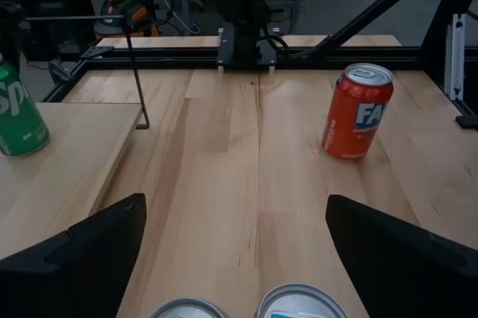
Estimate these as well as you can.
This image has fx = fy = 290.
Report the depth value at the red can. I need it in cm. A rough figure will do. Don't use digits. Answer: thirty-four centimetres
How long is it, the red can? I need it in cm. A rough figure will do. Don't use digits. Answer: thirteen centimetres
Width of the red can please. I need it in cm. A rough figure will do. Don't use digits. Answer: six centimetres
